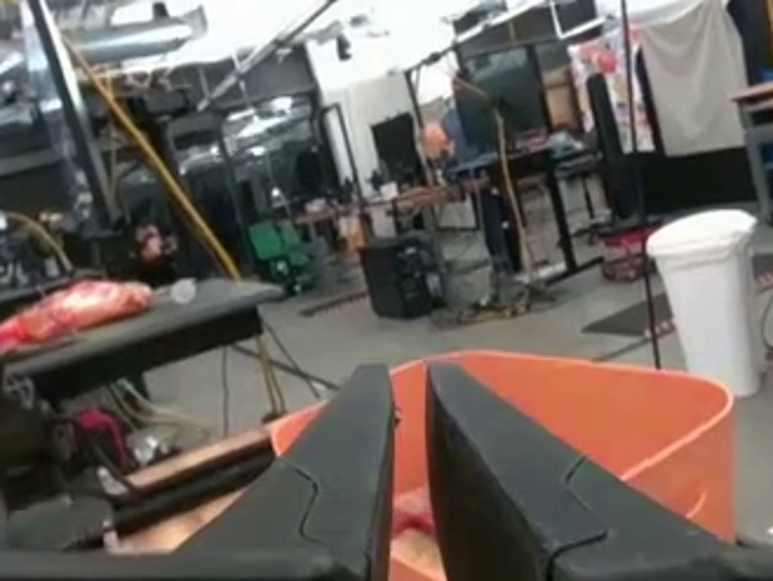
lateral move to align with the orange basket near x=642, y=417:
7 inches right
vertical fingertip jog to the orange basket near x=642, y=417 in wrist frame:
7 inches down
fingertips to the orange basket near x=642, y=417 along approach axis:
12 inches
